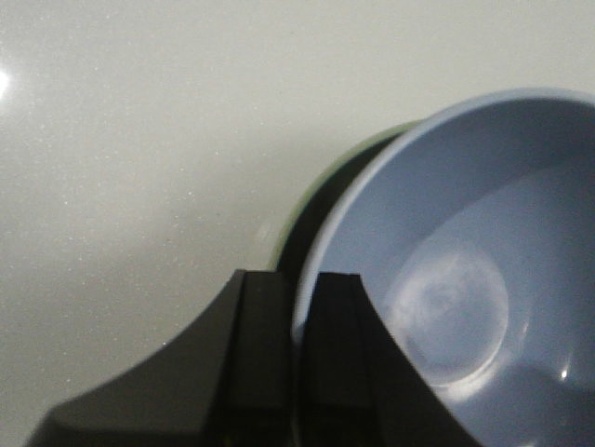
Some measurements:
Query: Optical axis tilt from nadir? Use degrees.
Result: 9
